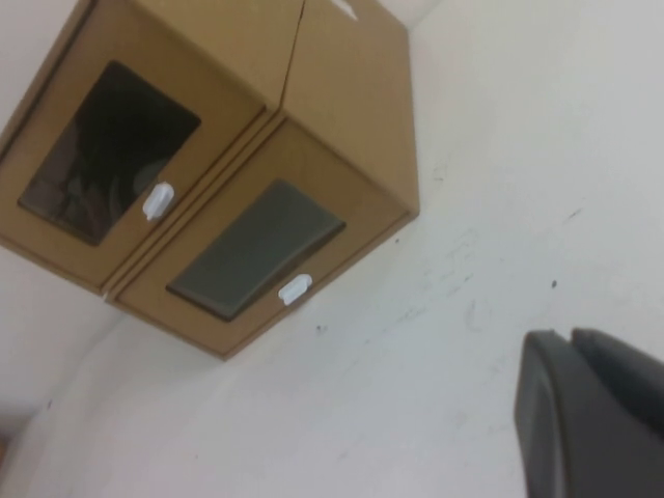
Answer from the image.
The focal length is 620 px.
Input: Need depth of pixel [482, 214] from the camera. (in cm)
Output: 44.9 cm.
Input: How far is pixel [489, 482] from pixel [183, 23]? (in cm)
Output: 34.8 cm.
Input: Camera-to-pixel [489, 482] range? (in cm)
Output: 32.3 cm.
